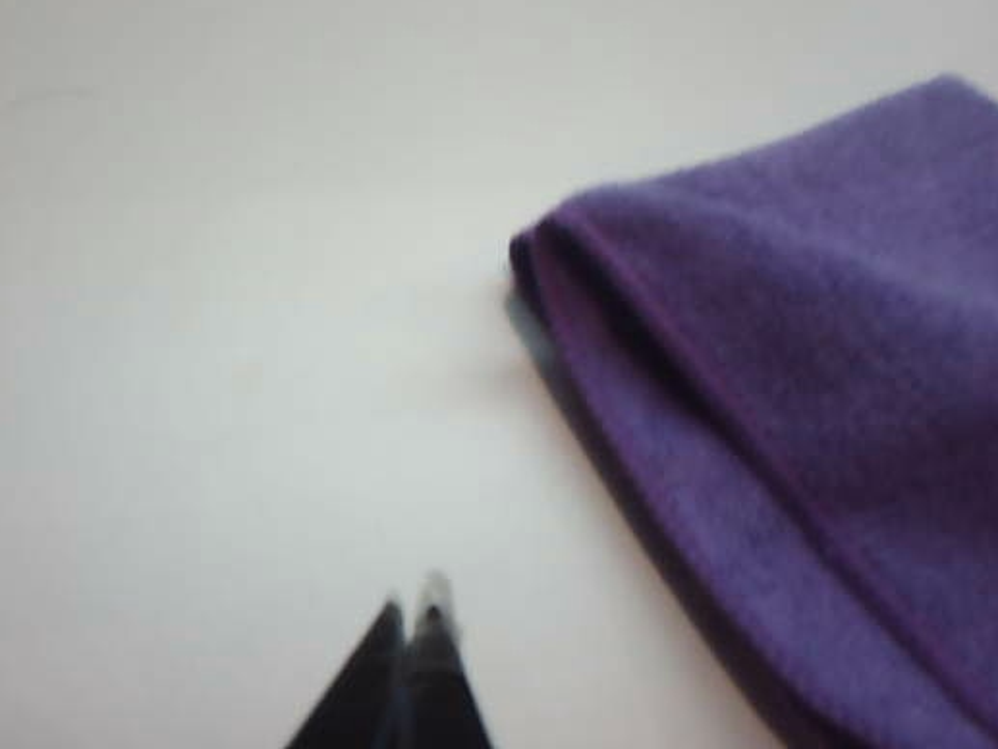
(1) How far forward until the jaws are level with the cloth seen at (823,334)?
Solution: approximately 75 mm
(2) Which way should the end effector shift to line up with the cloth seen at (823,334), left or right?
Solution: right
